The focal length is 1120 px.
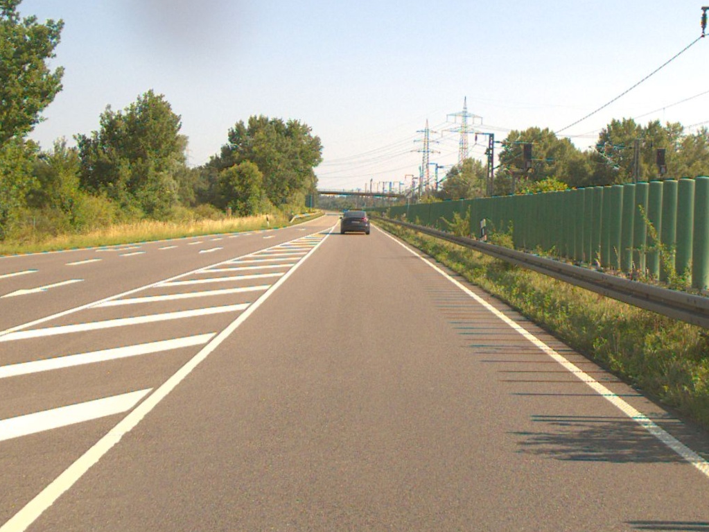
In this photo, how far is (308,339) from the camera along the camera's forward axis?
43.4ft

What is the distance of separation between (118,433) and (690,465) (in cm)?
375

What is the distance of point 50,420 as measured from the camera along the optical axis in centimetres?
818

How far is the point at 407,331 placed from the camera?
47.0ft

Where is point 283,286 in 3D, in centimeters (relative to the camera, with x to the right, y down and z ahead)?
(-142, 38, 2237)

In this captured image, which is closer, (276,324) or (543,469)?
(543,469)

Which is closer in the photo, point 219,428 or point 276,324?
point 219,428

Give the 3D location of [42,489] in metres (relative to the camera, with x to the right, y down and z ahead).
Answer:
(-1.69, 1.15, 6.19)

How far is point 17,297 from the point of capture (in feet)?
62.8

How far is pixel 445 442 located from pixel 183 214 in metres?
66.2

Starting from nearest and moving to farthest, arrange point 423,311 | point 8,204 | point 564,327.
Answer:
point 564,327, point 423,311, point 8,204

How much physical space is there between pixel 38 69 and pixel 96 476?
127 feet

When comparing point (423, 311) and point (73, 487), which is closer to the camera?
point (73, 487)

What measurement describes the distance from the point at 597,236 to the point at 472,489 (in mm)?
12139

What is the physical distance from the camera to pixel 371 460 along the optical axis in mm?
6899

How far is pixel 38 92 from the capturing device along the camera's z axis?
1614 inches

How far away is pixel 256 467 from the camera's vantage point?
678 centimetres

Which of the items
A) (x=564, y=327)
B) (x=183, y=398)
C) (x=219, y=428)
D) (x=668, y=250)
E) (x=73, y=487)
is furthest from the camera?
(x=564, y=327)

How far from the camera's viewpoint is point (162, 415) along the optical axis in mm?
8388

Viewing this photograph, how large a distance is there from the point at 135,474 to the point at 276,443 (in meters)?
1.12

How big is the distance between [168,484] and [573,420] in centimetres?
341

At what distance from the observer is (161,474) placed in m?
6.56

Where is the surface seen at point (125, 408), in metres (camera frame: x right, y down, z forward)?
(-1.74, 1.03, 8.65)
